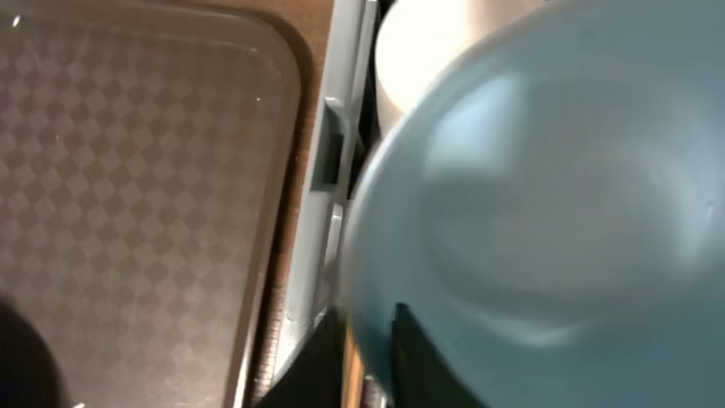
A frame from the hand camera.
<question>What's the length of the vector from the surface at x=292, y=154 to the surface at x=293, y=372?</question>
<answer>around 17.0 cm</answer>
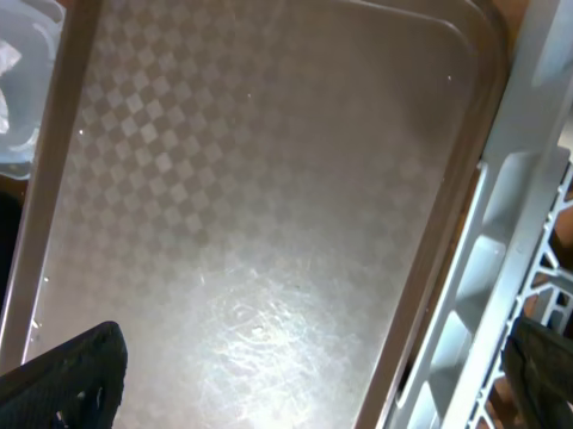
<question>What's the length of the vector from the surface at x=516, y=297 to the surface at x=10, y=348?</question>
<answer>around 37.0 cm</answer>
